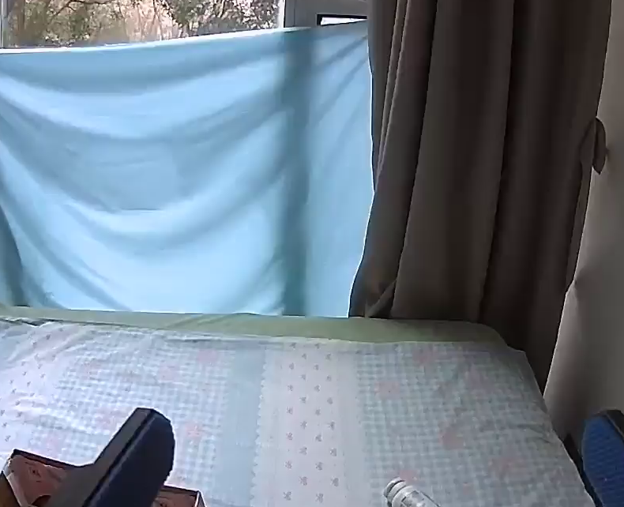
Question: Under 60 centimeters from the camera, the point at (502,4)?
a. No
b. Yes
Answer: a

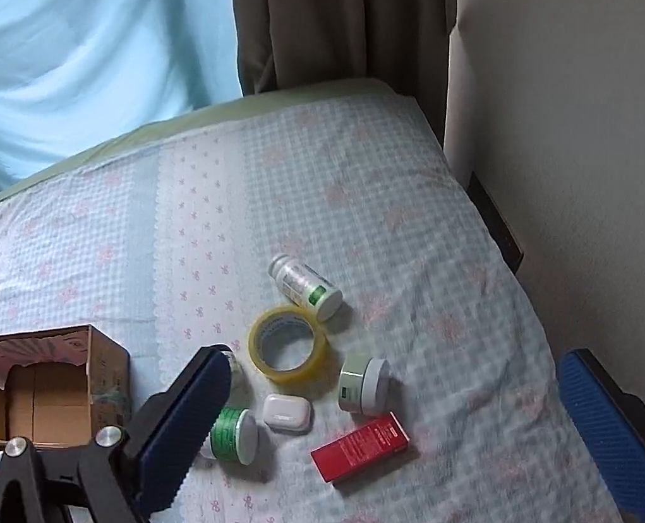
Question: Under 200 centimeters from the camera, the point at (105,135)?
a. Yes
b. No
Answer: a

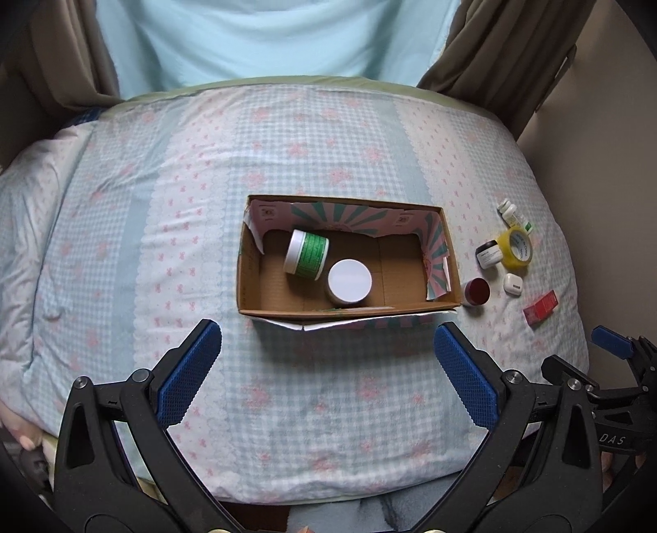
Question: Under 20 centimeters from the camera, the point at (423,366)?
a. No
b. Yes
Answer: a

